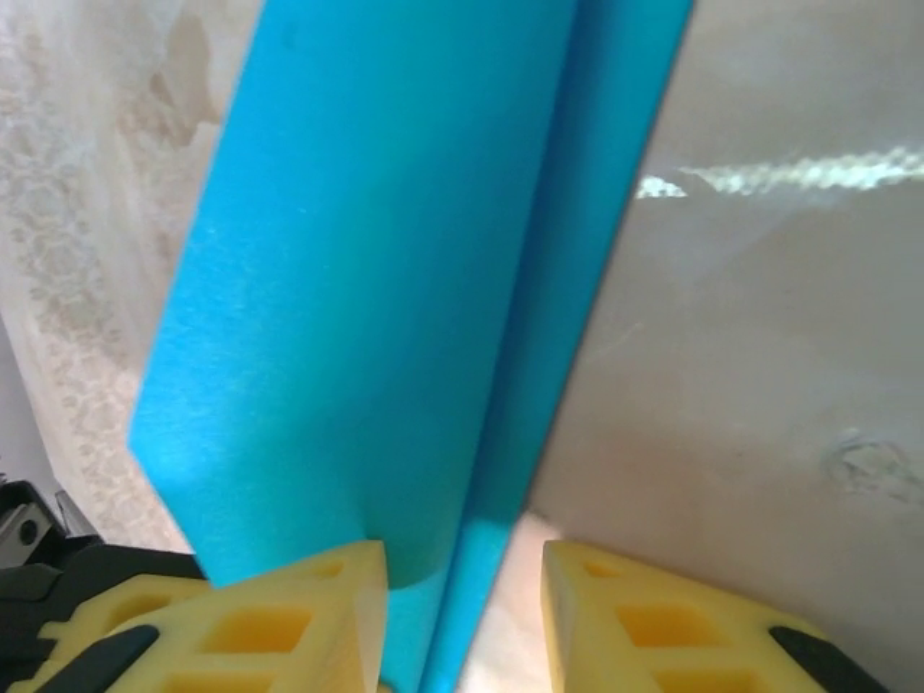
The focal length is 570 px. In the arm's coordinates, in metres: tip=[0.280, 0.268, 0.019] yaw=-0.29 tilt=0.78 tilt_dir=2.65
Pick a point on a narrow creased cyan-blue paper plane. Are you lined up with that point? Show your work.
Narrow creased cyan-blue paper plane: pixel (312, 404)
Spot straight below the gripper: (502, 542)
Gap right in the picture ≈ -0.015 m
Gap up in the picture ≈ 0.030 m
Picture right, in the arm's axes = (cos(yaw), sin(yaw)) = (cos(-0.29), sin(-0.29)) = (0.958, -0.286)
Picture up, in the arm's axes = (-sin(yaw), cos(yaw)) = (0.286, 0.958)
Move = gap right · picture right + gap up · picture up = -0.015 · (0.958, -0.286) + 0.030 · (0.286, 0.958) = (-0.006, 0.033) m
Goal = tip + move = (0.280, 0.268) + (-0.006, 0.033) = (0.274, 0.301) m
Length of the move = √((-0.006)² + 0.033²) = 0.034 m
Lined up (within 0.02 m)? 0.034 ≥ 0.02, so no
